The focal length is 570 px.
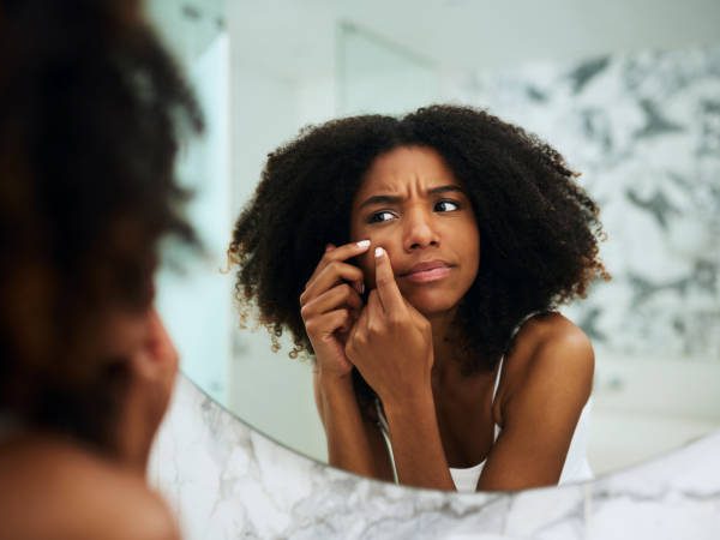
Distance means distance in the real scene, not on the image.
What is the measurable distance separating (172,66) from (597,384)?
0.35 metres

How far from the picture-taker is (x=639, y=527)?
440mm

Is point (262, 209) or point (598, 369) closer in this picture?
point (598, 369)

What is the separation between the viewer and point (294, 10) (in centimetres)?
50

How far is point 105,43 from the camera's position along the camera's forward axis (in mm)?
257

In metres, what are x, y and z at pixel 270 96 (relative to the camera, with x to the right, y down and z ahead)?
(-0.08, -0.15, 0.50)

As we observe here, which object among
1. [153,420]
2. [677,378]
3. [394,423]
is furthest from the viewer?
[394,423]

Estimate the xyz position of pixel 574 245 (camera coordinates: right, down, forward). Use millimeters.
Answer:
(163, -19, 431)

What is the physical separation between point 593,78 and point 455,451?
314 millimetres

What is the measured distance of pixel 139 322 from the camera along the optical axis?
305 mm

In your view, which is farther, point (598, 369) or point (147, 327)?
point (598, 369)

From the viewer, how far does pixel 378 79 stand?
456mm

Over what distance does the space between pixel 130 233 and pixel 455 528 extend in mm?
371

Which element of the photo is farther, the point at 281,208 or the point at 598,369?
the point at 281,208

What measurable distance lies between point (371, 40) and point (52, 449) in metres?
0.37

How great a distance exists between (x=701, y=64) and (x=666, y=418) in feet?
0.82

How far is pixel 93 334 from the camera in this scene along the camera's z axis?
10.1 inches

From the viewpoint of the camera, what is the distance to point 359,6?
47cm

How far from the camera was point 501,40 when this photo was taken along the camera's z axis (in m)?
0.43

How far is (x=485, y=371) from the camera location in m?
0.48

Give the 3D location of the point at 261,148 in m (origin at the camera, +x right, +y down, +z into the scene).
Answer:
(-0.09, -0.11, 0.51)

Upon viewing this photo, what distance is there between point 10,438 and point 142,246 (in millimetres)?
108

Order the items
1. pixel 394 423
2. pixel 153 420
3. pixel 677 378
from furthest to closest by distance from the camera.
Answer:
pixel 394 423, pixel 677 378, pixel 153 420
